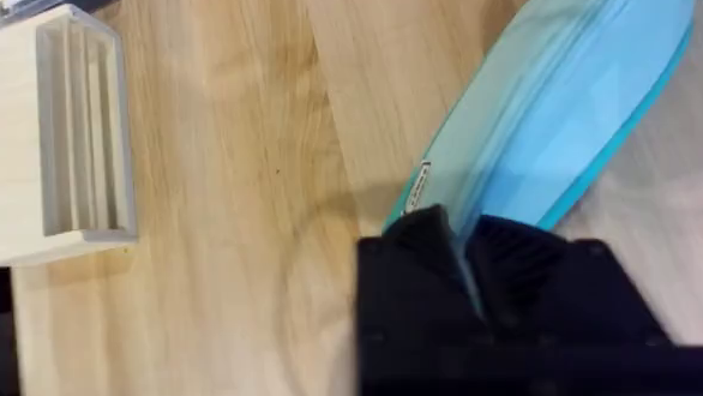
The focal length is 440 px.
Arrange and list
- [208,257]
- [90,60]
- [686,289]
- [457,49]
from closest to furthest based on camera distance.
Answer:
[686,289] → [457,49] → [208,257] → [90,60]

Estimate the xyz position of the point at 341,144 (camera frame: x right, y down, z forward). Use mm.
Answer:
(-7, -38, 312)

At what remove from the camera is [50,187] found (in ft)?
1.04

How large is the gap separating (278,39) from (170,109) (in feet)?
0.35

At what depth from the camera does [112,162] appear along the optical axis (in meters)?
0.35

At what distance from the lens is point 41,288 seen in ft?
1.19

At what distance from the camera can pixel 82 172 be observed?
326 mm

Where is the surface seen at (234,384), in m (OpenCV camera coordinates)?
(-0.081, 0.129, 0.302)

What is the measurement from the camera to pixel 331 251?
11.81 inches

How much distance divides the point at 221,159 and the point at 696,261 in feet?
1.03

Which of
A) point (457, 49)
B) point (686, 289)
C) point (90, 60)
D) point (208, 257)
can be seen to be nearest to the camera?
point (686, 289)

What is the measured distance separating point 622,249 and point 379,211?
0.14 m

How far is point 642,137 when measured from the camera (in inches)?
10.28

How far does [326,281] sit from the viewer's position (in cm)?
29.7

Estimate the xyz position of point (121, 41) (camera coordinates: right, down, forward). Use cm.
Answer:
(-20.2, -13.8, 38.2)

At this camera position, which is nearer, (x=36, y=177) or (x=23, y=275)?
(x=36, y=177)

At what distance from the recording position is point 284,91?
333mm

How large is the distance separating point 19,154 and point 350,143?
0.803 ft

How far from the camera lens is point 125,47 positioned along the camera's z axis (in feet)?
1.26

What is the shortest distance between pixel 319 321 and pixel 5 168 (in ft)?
0.85

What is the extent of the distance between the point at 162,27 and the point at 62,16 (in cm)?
7.2

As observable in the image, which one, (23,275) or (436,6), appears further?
(23,275)

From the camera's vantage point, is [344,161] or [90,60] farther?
[90,60]
